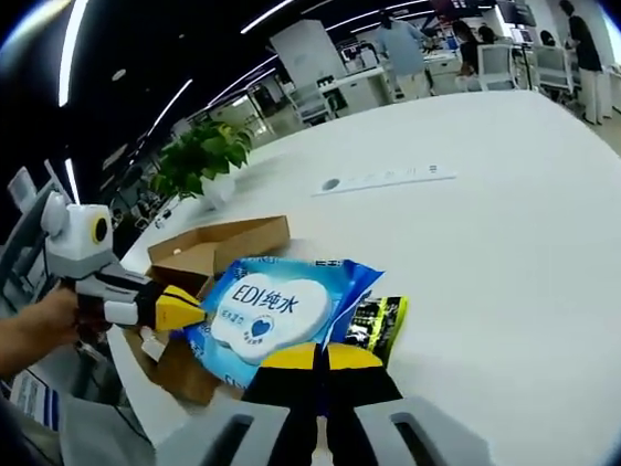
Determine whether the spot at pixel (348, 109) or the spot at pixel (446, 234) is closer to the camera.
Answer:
The spot at pixel (446, 234)
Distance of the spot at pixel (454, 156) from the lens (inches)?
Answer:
14.1 in
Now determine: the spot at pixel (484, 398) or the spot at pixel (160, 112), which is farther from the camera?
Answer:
The spot at pixel (160, 112)
